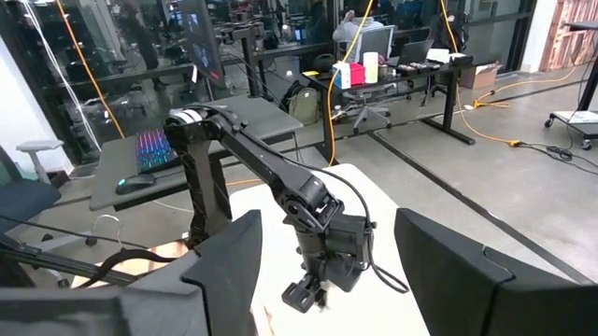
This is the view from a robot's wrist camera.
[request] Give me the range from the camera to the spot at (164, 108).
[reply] Around 354.5 cm
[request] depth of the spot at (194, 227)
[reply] Around 68.9 cm
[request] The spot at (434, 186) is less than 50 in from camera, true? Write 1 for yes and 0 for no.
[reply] 0
